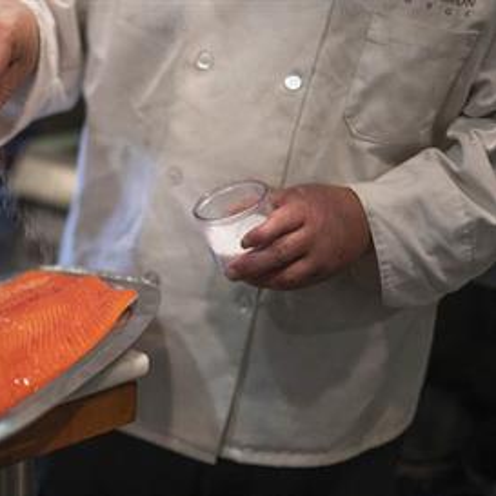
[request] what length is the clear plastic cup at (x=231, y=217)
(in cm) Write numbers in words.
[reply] seven centimetres
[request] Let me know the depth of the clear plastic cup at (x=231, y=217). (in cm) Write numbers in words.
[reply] one hundred twenty-five centimetres
